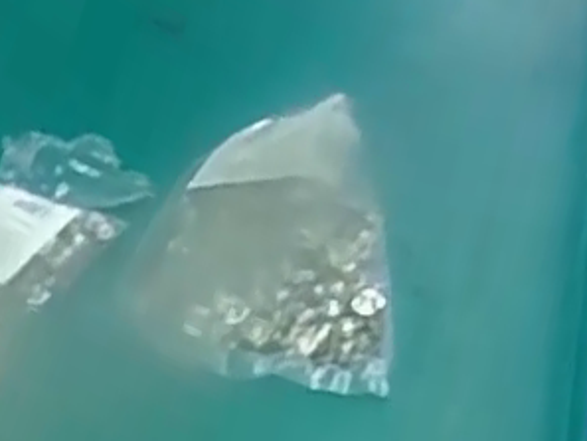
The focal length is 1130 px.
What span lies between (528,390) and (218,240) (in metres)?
0.118

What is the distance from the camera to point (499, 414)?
1.229 ft

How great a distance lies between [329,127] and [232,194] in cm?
4.6

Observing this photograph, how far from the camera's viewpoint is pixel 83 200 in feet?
1.440

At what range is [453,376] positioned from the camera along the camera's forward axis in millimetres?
381

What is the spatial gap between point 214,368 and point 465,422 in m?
0.084

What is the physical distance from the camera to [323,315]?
1.276ft

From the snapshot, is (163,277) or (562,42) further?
(562,42)

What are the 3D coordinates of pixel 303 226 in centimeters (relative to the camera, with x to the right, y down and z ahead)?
(0.4, 0.2, 40.7)

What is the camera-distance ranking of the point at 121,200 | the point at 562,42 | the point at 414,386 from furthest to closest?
1. the point at 562,42
2. the point at 121,200
3. the point at 414,386

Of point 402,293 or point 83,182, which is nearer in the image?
point 402,293

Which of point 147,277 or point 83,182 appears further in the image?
point 83,182

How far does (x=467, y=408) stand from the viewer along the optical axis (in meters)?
0.374

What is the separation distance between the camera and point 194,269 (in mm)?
388

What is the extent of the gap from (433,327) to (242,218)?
0.255 ft

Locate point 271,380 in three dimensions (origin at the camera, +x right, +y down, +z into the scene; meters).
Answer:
(-0.007, 0.052, 0.367)

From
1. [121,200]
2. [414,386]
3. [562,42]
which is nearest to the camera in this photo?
[414,386]

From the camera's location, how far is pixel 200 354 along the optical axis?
37.6cm

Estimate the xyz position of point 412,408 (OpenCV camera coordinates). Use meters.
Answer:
(0.038, 0.061, 0.367)

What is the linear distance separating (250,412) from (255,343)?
1.05 inches

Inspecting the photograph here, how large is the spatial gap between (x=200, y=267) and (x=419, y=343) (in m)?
0.079

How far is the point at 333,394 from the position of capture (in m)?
0.366

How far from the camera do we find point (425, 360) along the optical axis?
383 millimetres
